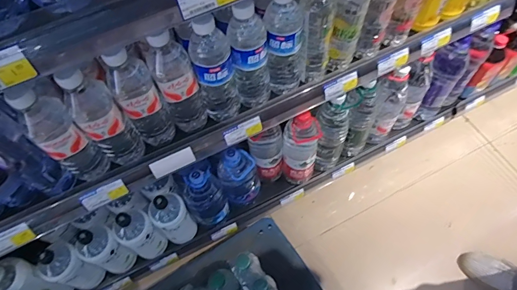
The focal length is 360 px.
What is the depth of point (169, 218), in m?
0.85
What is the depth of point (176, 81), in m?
0.56
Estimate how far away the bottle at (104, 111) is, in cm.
55.3
